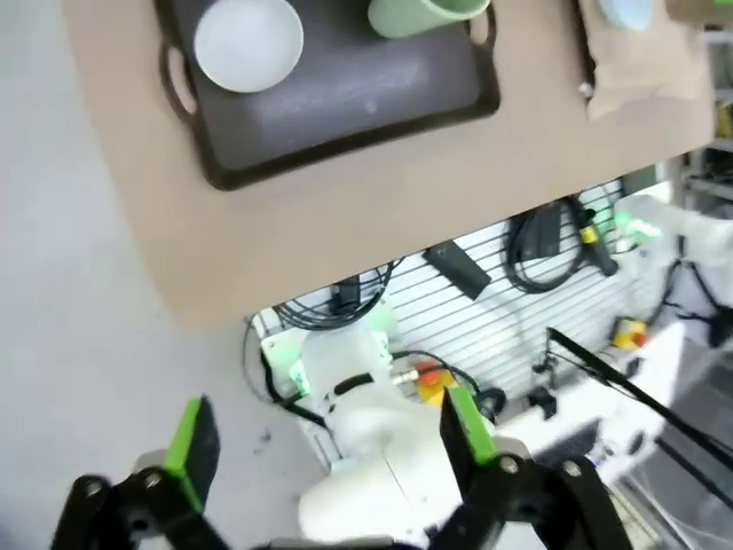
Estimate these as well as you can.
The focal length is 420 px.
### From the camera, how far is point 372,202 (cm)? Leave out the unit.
53.3

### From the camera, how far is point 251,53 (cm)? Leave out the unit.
38.9

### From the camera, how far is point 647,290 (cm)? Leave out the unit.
96.4

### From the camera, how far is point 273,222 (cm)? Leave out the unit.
50.8

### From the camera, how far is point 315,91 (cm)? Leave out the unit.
46.1

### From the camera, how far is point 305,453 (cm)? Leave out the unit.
178.5

